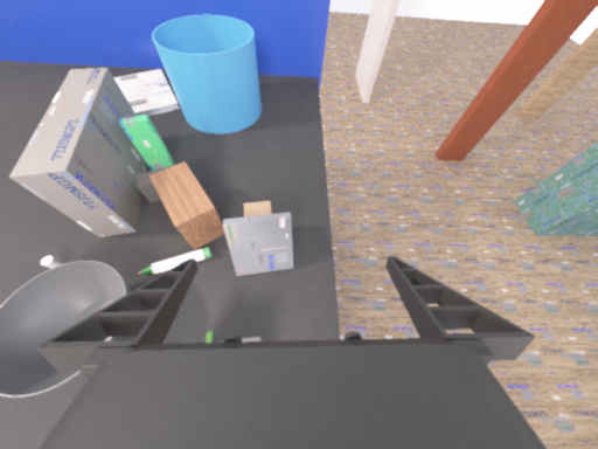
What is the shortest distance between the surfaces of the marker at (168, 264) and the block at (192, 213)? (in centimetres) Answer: 0.9 centimeters
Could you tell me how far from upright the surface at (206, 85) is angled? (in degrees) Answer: 0 degrees
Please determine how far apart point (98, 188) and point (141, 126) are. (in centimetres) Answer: 14.4 centimeters
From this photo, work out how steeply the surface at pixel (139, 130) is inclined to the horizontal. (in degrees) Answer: 90 degrees
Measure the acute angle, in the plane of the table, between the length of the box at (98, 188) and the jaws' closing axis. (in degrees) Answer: 78 degrees
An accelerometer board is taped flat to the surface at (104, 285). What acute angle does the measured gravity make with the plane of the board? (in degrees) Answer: 38 degrees
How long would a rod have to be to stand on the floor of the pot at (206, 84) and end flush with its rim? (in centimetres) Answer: 16.2 centimeters
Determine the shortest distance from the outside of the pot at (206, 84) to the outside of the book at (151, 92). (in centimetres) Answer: 1.5 centimeters
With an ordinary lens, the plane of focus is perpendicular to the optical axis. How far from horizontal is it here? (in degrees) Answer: 32 degrees
